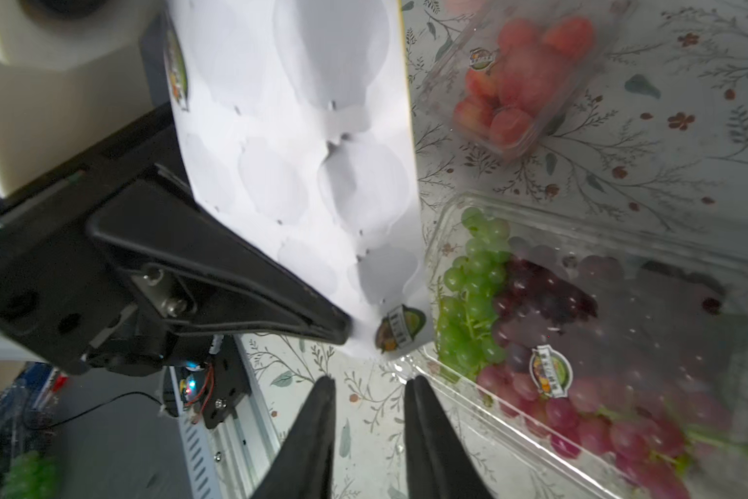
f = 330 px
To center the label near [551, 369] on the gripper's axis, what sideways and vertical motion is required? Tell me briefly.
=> Move 9.6 centimetres right and 6.8 centimetres down.
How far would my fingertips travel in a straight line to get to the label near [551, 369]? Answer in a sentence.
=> From the fingertips, the distance to the label near [551, 369] comes to 13.4 centimetres.
